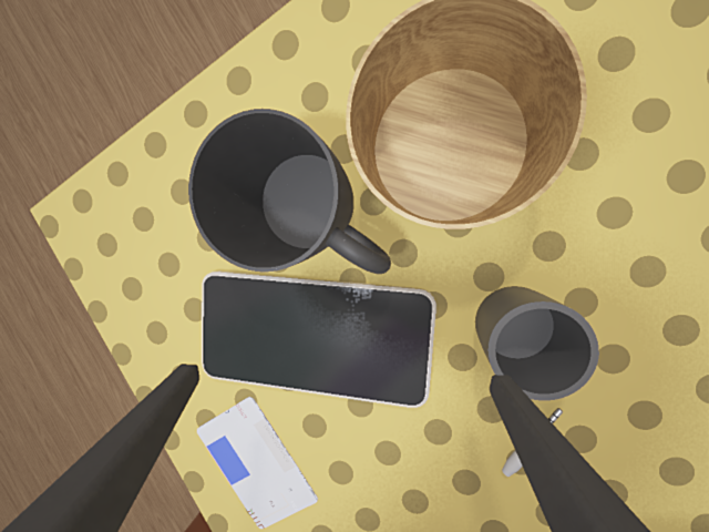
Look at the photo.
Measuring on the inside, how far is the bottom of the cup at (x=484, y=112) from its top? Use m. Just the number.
0.058
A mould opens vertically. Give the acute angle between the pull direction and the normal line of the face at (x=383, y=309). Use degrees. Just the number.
0
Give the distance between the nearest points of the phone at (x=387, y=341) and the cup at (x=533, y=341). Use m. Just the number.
0.023
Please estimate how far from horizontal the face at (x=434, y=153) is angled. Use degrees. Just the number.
0
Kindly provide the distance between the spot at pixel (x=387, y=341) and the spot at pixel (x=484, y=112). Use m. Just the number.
0.140
